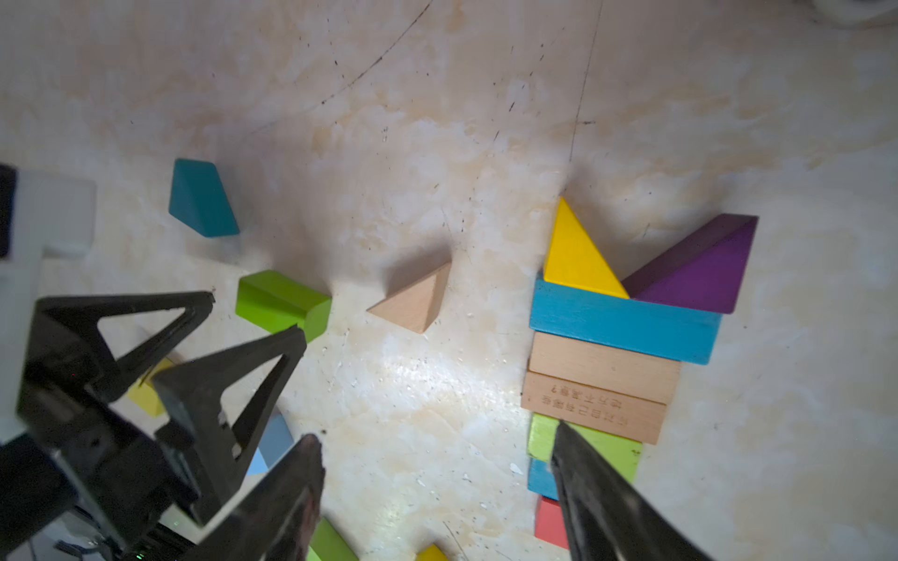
- the purple block seen at <693, 277> separation from fingertips: 13.9 centimetres
